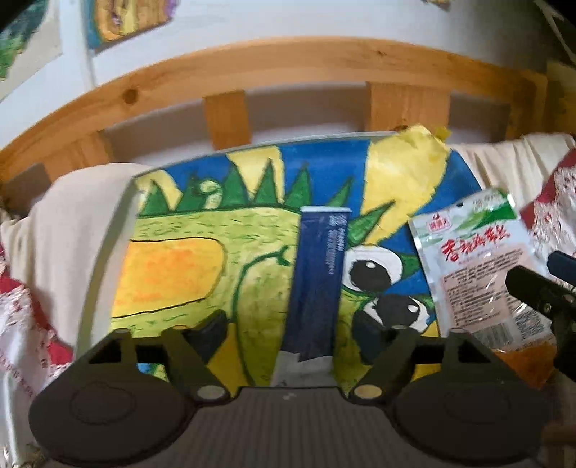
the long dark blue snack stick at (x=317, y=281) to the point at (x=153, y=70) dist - 0.273 m
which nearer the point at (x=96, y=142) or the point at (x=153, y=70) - the point at (x=153, y=70)
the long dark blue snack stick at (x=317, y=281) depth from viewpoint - 0.194 m
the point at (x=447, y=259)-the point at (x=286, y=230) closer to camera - the point at (x=447, y=259)
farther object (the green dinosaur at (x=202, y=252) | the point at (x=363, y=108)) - the point at (x=363, y=108)
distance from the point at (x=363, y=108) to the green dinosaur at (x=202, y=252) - 0.245 m
